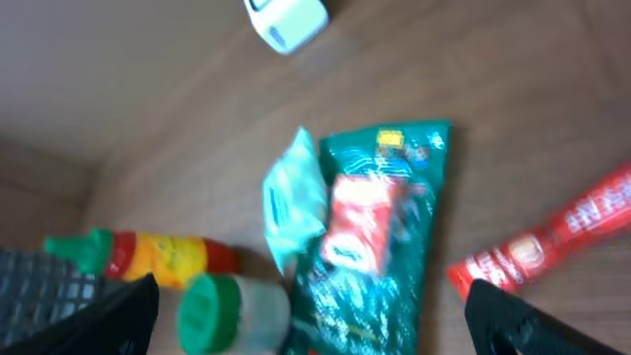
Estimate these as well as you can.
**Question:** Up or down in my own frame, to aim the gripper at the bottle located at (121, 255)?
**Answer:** down

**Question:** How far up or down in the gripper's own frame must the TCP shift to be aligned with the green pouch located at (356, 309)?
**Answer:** down by 12.1 cm

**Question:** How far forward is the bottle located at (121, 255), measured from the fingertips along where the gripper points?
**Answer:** approx. 15.6 cm

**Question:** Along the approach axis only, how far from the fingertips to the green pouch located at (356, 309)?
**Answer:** approx. 10.7 cm

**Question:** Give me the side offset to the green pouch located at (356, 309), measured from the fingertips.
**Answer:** right by 3.3 cm

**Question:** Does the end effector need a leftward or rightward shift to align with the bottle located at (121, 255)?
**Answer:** left

